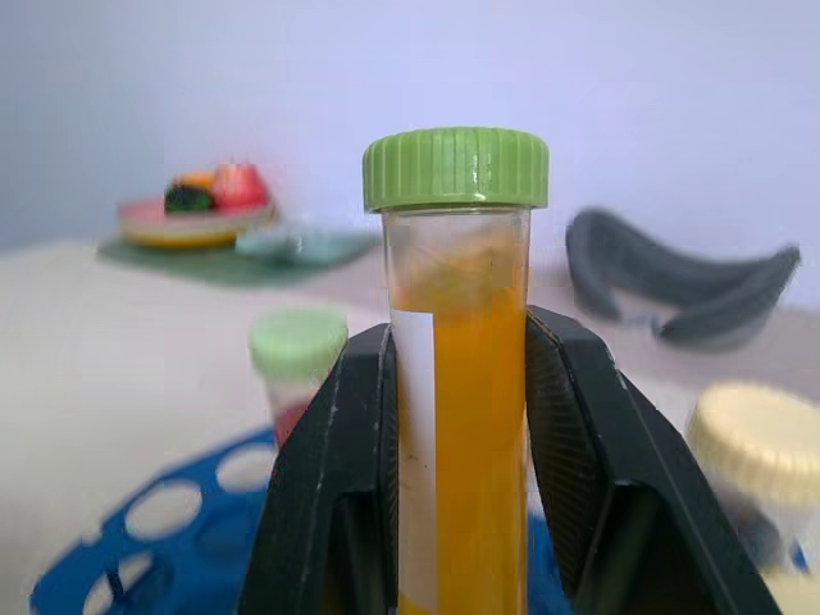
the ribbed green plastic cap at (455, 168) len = 32 mm
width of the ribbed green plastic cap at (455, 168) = 12 mm
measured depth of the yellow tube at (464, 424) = 85 mm
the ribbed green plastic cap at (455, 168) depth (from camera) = 78 mm
